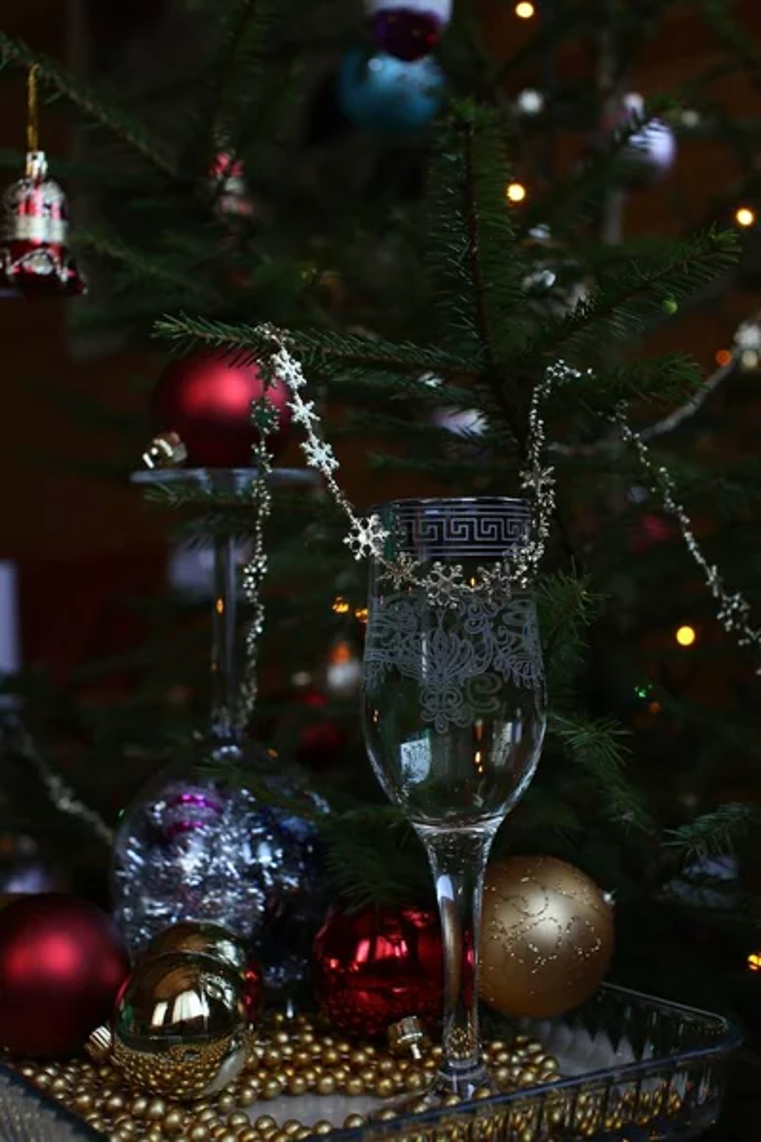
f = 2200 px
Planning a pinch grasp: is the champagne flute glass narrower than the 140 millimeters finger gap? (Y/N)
Y
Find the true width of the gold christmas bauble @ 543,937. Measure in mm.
60 millimeters
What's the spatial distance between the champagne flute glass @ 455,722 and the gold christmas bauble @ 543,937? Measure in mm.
135 millimeters
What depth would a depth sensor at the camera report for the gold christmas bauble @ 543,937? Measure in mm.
813 millimeters
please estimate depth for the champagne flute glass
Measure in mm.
716 millimeters
